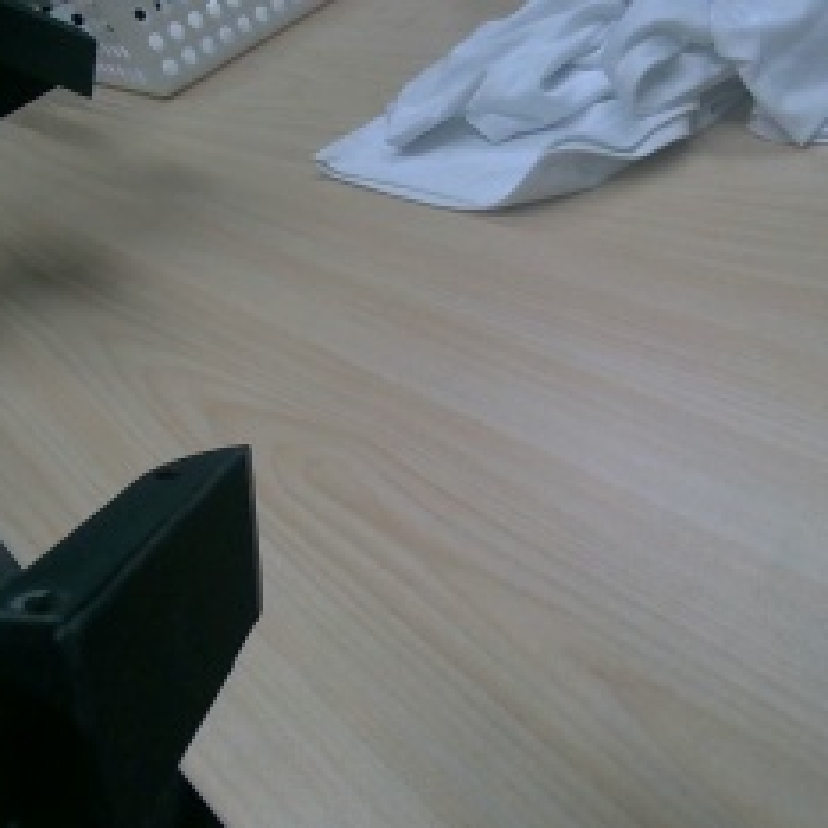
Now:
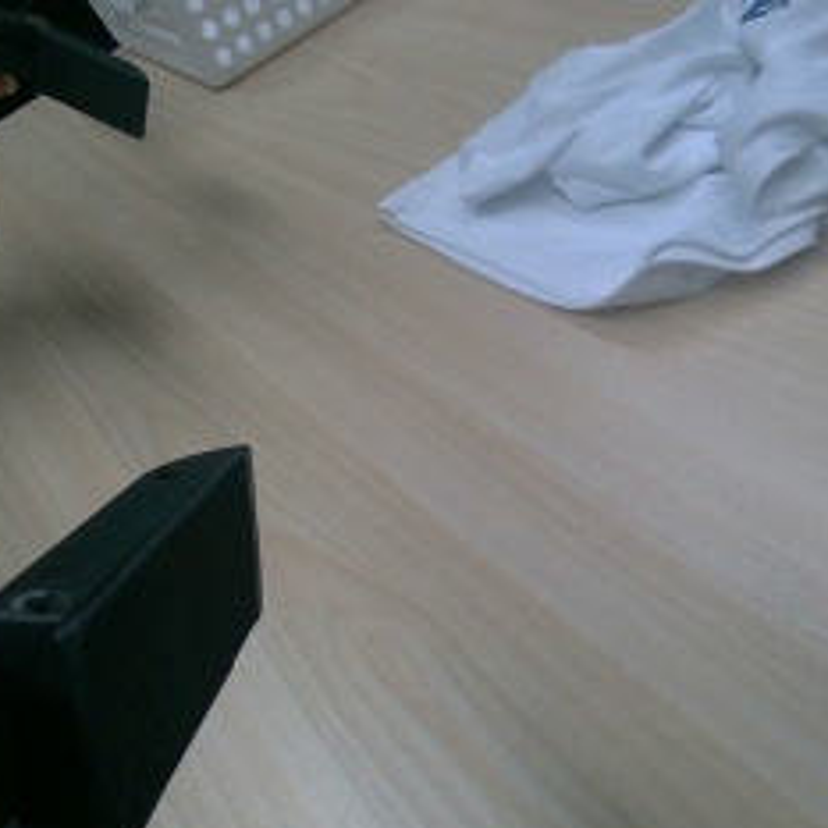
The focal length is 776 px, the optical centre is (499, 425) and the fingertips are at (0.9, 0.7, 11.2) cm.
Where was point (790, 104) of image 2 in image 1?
[655, 17]
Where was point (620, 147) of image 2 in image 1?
[521, 81]
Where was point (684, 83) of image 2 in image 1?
[573, 31]
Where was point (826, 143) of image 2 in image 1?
[689, 51]
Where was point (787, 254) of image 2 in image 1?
[664, 143]
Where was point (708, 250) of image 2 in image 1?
[598, 144]
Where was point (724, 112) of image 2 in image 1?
[608, 46]
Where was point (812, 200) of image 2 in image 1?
[682, 98]
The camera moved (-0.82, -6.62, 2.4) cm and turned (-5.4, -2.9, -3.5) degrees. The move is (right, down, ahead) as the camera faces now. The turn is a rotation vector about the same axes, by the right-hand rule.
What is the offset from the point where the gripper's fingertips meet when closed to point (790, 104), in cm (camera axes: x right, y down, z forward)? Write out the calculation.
Same point in image 1: (655, 17)
Lens distortion: small
Without the rotation = (655, 17) rotated by (5.4, 2.9, 3.5) degrees = (735, -75)
Parallax in y = -75 − 104 = -179 px
Pixels from centre = -75 − 425 = -500 px
Depth = (focal length × move down − pixels from centre × move ahead) ÷ parallax = (776 × (-6.62) − (-500) × 2.4) ÷ (-179) = (-5137.12 − (-1200)) ÷ (-179) = -3937.12 ÷ (-179) = 22.0 cm
Right of the camera = (x − centre x) × depth ÷ focal length = (790 − 499) × 22.0 ÷ 776 = 8.2 cm
Down from the camera = (y − centre y) × depth ÷ focal length = (104 − 425) × 22.0 ÷ 776 = -9.1 cm
From the fingertips = (right, down, depth) − fingertips = (8.2, -9.1, 22.0) − (0.9, 0.7, 11.2) = (7.3, -9.8, 10.8) cm
Would closing now pinch that exact spot? no
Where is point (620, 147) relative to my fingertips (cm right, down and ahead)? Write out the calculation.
Same point in image 1: (521, 81)
Lens distortion: small
Without the rotation = (521, 81) rotated by (5.4, 2.9, 3.5) degrees = (587, -9)
Parallax in y = -9 − 147 = -156 px
Pixels from centre = -9 − 425 = -434 px
Depth = (focal length × move down − pixels from centre × move ahead) ÷ parallax = (776 × (-6.62) − (-434) × 2.4) ÷ (-156) = (-5137.12 − (-1041.6)) ÷ (-156) = -4095.52 ÷ (-156) = 26.3 cm
Right of the camera = (x − centre x) × depth ÷ focal length = (620 − 499) × 26.3 ÷ 776 = 4.1 cm
Down from the camera = (y − centre y) × depth ÷ focal length = (147 − 425) × 26.3 ÷ 776 = -9.4 cm
From the fingertips = (right, down, depth) − fingertips = (4.1, -9.4, 26.3) − (0.9, 0.7, 11.2) = (3.2, -10.1, 15.1) cm
Would closing now pinch that exact spot? no
